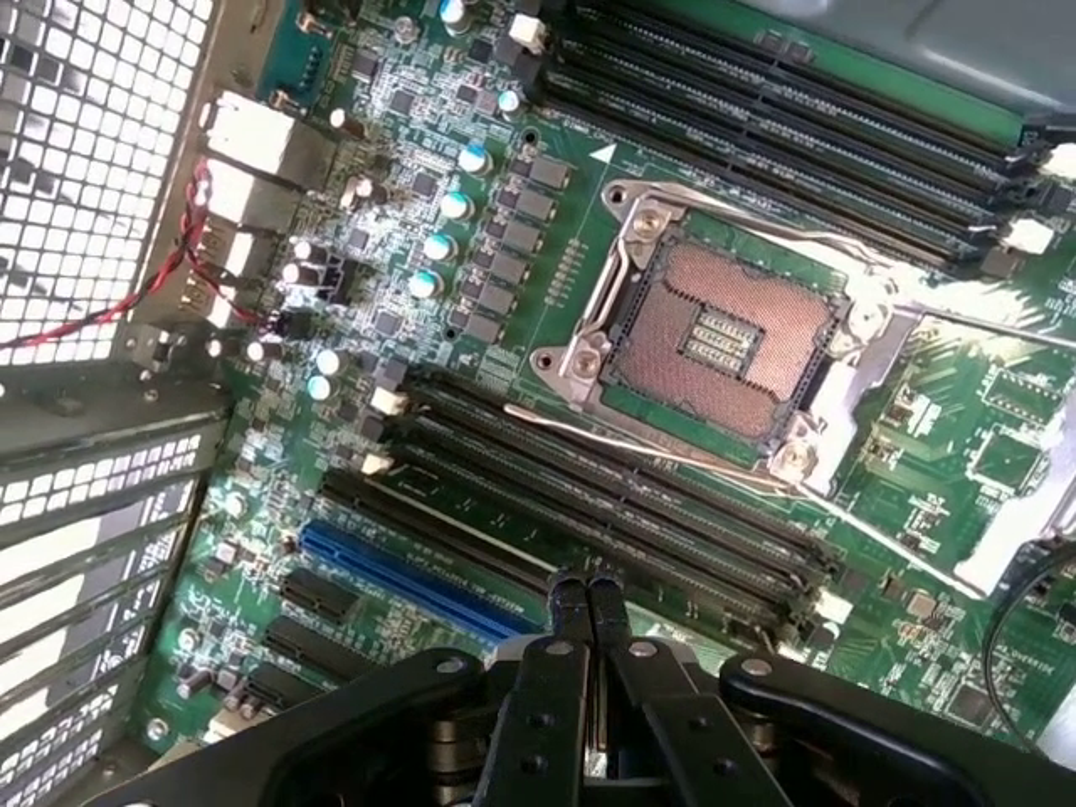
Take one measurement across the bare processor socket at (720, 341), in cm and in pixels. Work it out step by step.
Actual size ≈ 8.4 cm
Endpoints: (595, 279), (852, 408)
Size in pixels = √((852 - 595)² + (408 - 279)²) = 288 px
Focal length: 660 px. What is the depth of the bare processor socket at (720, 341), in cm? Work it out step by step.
Distance = focal length · actual size / size in pixels = 660 · 8.4 / 288 = 19.2 cm
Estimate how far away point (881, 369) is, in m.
0.183
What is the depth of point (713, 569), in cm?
20.9
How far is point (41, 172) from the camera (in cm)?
14.9
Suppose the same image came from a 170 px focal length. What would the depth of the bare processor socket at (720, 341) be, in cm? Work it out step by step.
Distance = focal length · actual size / size in pixels = 170 · 8.4 / 288 = 5.0 cm
